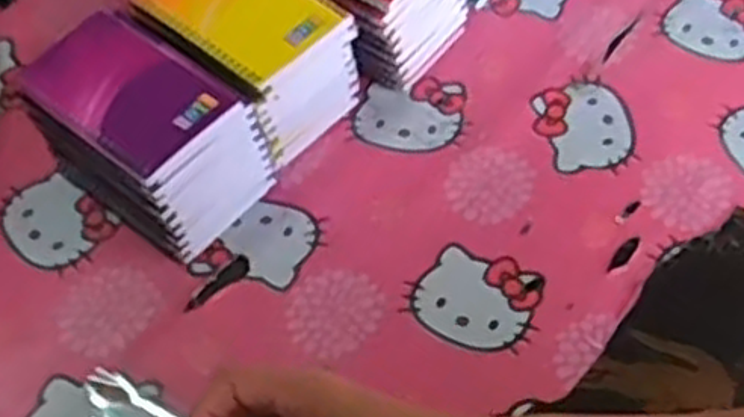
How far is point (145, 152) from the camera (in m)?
0.625
